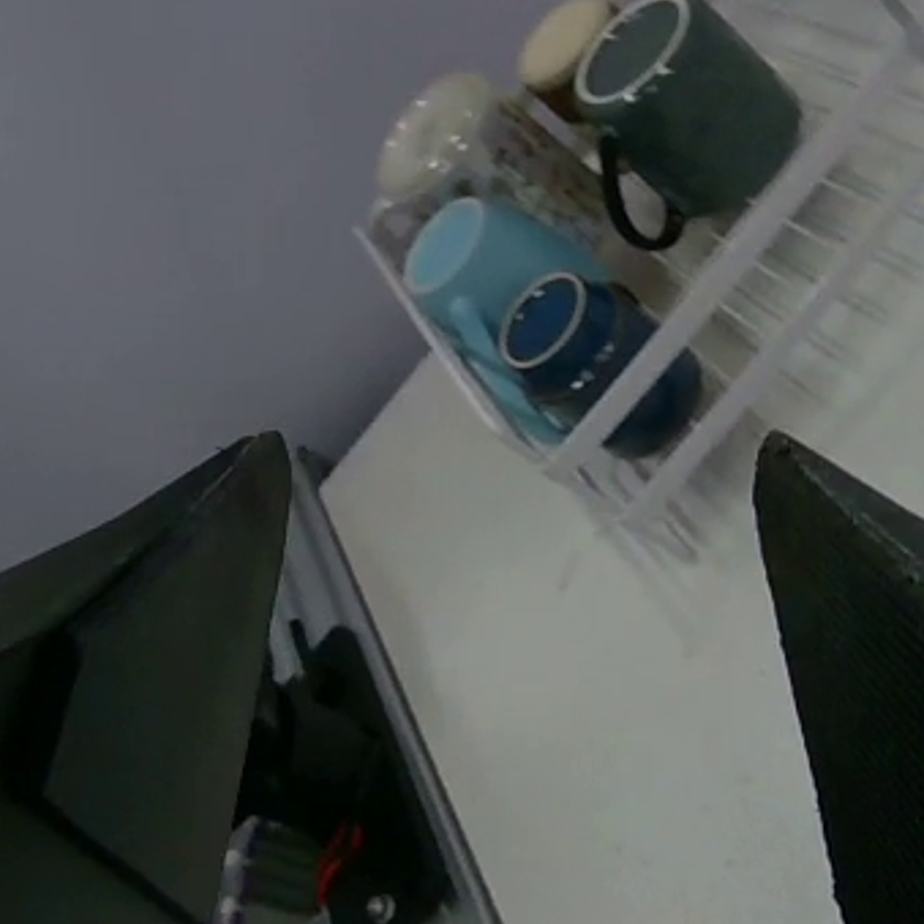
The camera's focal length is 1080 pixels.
Scanning this photo from bottom to top, which do you reach first, the dark grey mug or the light blue cup?
the light blue cup
If the arm reached for the image centre instead of the dark grey mug, which way would it need to shift to reach the dark grey mug, left or right?
right
A person faces the camera. To push the light blue cup toward the dark grey mug, which way should they slide it, their left or right?
left
Working up from the photo's lower edge, would the dark grey mug be met sooner than the light blue cup?
no
